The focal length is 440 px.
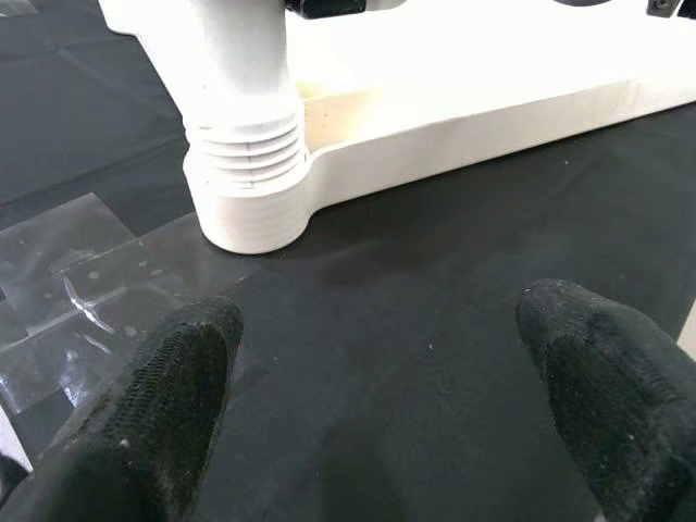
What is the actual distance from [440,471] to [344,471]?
34 mm

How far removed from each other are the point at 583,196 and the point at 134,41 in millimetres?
401

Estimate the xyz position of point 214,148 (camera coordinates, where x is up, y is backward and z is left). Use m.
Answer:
(0.047, -0.188, 0.059)

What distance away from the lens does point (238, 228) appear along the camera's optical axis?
0.698 ft

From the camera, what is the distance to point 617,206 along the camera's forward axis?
27.0 cm

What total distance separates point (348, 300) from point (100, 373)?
0.352 feet

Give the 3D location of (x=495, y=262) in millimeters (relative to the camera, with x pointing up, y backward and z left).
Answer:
(-1, -232, -74)

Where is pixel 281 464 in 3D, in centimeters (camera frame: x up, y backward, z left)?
(-7.3, -15.9, 2.6)

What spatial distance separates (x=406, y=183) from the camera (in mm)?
274

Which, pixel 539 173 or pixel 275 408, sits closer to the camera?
pixel 275 408

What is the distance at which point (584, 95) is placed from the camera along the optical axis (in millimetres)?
291

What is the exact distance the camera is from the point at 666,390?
0.061 m

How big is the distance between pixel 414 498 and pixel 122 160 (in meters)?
0.256

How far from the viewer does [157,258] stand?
22.4 cm

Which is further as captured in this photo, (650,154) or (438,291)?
(650,154)

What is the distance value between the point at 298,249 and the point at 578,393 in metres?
0.169

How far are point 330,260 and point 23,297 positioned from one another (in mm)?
143

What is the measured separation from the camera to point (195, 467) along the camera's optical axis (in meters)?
0.074

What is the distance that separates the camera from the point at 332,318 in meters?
0.201

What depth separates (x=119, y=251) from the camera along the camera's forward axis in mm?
226

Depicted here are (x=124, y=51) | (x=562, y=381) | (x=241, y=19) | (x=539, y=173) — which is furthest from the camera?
(x=124, y=51)

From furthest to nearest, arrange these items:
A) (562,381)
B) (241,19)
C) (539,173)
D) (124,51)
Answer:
(124,51) > (539,173) > (241,19) > (562,381)

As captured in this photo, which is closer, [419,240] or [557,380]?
[557,380]
